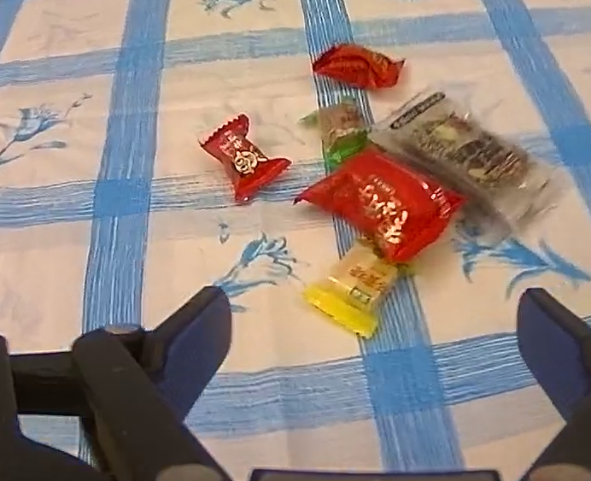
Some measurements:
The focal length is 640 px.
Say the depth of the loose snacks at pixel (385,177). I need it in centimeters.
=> 27.1 cm.
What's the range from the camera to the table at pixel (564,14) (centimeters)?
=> 38.0 cm.
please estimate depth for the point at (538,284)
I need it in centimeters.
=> 26.5 cm.
